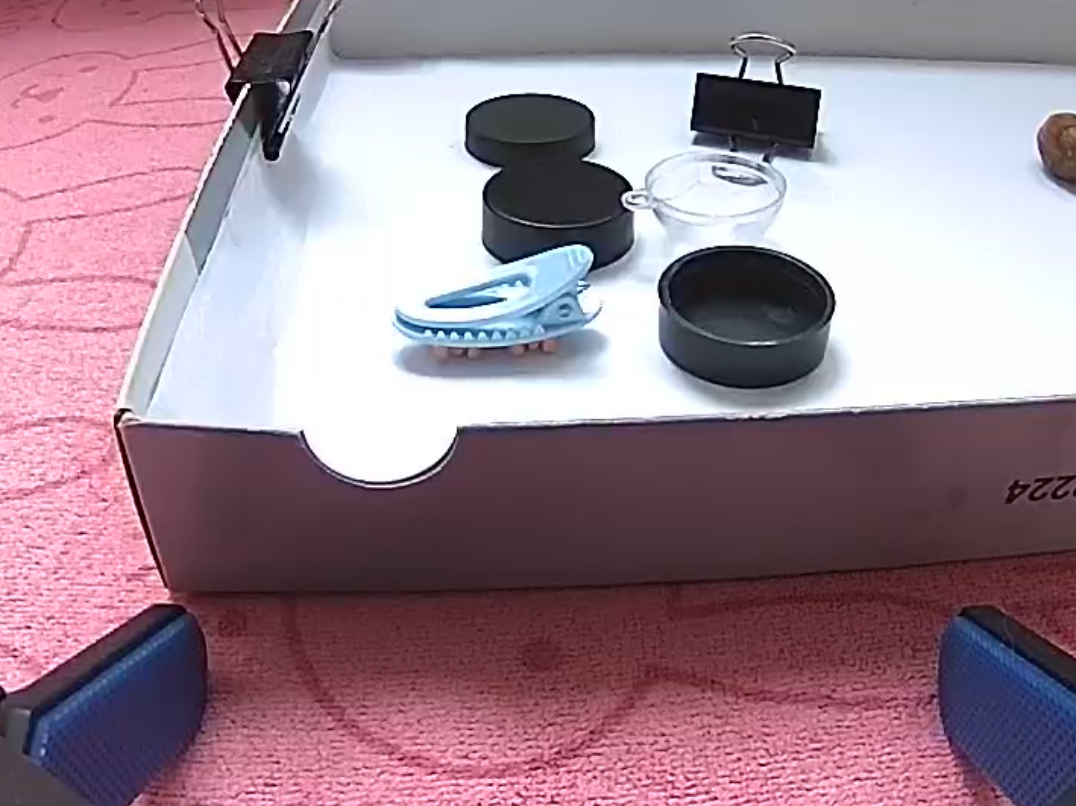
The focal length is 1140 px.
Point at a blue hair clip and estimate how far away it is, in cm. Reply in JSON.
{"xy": [524, 307], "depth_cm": 20.9}
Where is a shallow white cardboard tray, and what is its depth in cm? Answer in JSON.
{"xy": [583, 478], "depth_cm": 15.4}
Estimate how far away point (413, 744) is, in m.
0.15
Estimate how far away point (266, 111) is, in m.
0.25
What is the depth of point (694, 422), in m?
0.15
